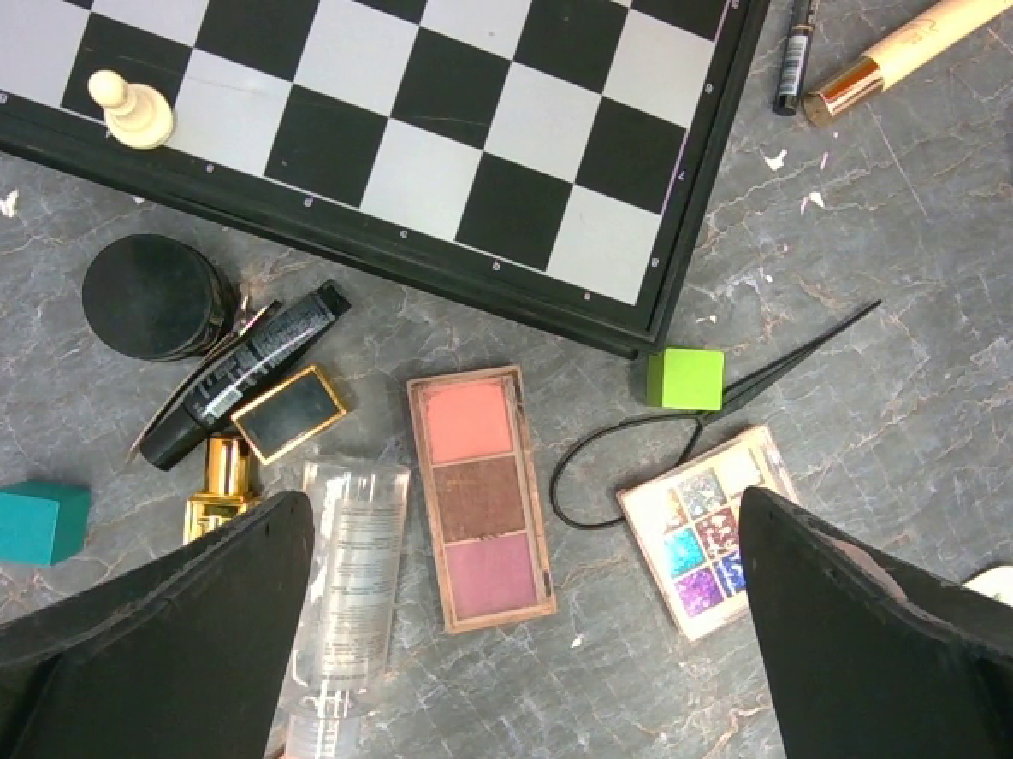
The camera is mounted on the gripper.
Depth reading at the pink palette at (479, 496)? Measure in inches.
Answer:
12.0
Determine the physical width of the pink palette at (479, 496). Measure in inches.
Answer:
1.8
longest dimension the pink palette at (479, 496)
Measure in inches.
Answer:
4.2
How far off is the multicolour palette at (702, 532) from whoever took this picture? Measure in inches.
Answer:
12.5
